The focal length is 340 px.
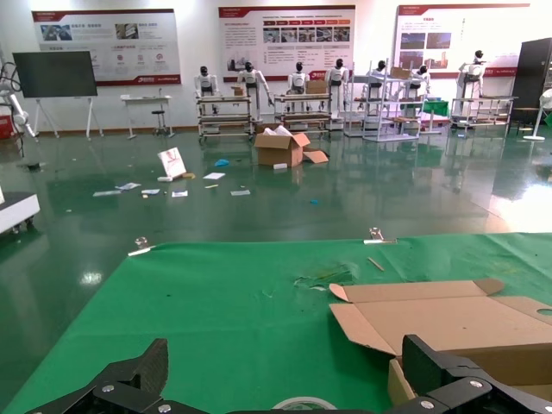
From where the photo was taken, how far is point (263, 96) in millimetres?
5514

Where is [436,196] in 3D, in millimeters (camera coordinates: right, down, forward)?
(1518, -85, 3134)

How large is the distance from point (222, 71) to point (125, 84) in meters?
1.64

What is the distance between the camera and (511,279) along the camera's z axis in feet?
2.09

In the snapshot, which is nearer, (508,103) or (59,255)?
(59,255)

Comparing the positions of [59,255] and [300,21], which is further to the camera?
[300,21]

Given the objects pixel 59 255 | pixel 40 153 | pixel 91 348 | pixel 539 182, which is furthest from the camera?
pixel 40 153

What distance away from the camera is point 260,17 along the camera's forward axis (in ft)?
17.54

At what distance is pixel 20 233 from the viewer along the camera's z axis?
96.42 inches

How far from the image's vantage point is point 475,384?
11.0 cm

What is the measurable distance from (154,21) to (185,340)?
586.5 centimetres

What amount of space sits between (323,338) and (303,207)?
243.6 cm

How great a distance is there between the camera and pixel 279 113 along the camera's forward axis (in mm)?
5556

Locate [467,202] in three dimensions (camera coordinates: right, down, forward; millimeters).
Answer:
(1732, -28, 3009)

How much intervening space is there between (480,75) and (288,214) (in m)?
4.67

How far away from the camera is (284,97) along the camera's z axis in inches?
210.52

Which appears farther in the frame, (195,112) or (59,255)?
(195,112)

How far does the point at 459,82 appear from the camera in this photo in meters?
5.66

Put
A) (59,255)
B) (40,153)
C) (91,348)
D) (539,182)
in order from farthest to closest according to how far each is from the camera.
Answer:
1. (40,153)
2. (539,182)
3. (59,255)
4. (91,348)

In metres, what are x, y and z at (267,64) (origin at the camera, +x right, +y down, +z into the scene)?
(-0.097, -2.344, 5.607)

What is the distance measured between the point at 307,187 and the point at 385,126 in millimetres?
2910

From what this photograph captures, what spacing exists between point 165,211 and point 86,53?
3.98m

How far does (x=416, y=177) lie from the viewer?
370.6cm
